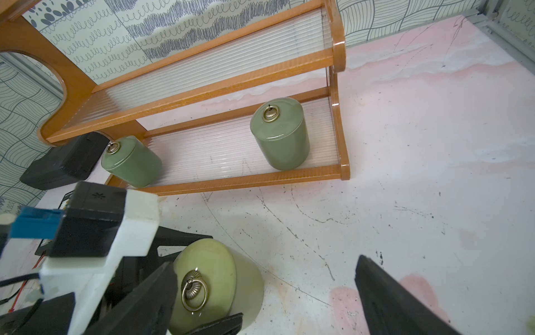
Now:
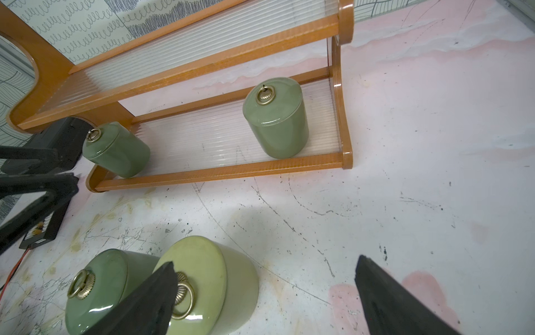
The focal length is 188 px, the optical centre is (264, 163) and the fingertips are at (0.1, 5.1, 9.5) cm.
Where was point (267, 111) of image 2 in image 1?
[272, 128]
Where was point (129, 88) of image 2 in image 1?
[151, 107]
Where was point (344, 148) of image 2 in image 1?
[342, 161]
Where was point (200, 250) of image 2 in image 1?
[212, 251]
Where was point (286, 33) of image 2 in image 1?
[289, 63]
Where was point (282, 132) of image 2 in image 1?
[286, 146]
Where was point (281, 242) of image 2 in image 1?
[284, 248]
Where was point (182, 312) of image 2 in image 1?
[196, 305]
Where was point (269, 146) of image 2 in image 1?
[274, 159]
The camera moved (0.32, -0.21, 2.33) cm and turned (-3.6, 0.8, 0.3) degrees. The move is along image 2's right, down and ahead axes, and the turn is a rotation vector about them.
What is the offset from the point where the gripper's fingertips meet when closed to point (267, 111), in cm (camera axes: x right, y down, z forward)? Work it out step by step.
In image 1: (272, 128)
Lens distortion: small
With the camera's turn undone = (272, 128) rotated by (3.6, -0.8, -0.3) degrees = (269, 116)
Shift in y = 116 - 111 = 5 px, too small to triangulate
Estimated depth ~ 21.1 cm
Right of the camera ~ 0.3 cm
Down from the camera ~ -5.4 cm
From the fingertips = (right, down, depth) - fingertips = (0.3, -5.4, 21.1) - (0.1, 5.1, 9.5) = (0.2, -10.5, 11.6) cm
Would the fingertips close on that exact spot? no
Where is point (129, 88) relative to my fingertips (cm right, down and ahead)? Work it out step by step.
In image 1: (151, 107)
Lens distortion: small
With the camera's turn undone = (151, 107) rotated by (3.6, -0.8, -0.3) degrees = (145, 94)
Shift in x = 145 - 129 = 16 px
Pixels from centre = 145 - 264 = -119 px
Depth = (focal length * move right - pixels from centre * move ahead) / shift = (188 * 0.32 - (-119) * 2.33) / 16 = (60.16 - (-277.27)) / 16 = 337.43 / 16 = 21.1 cm
Right of the camera ~ -15.2 cm
Down from the camera ~ -7.9 cm
From the fingertips = (right, down, depth) - fingertips = (-15.2, -7.9, 21.1) - (0.1, 5.1, 9.5) = (-15.3, -13.0, 11.6) cm
Would the fingertips close on that exact spot? no
